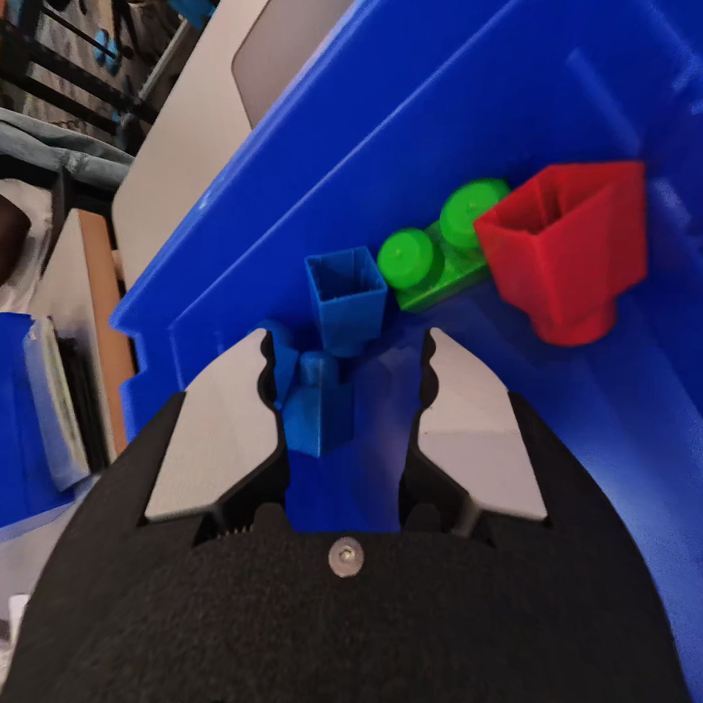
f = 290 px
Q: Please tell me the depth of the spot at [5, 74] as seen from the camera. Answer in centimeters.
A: 149.8
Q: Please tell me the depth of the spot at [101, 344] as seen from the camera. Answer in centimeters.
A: 36.3
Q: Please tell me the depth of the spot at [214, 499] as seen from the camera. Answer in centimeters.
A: 6.1
